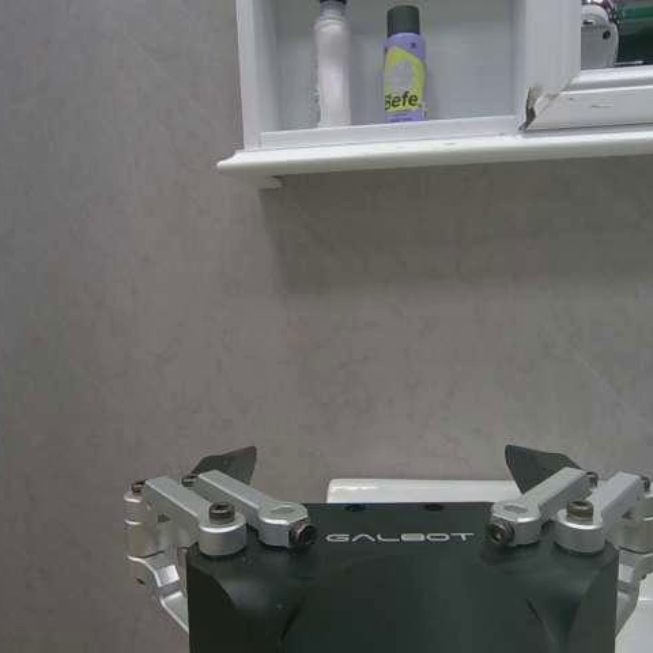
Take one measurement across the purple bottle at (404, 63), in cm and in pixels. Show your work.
Physical size ≈ 4.0 cm
Endpoints: (385, 63), (425, 63)
Size in pixels = 425 − 385 = 40 px
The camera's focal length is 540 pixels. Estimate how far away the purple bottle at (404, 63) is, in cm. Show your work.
Depth = focal length × physical size / size in pixels = 540 × 4.0 / 40 = 54.0 cm
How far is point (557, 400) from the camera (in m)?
0.637
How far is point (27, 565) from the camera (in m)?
0.773
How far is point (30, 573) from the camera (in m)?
0.775
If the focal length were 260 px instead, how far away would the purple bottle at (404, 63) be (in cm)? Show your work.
Depth = focal length × physical size / size in pixels = 260 × 4.0 / 40 = 26.0 cm
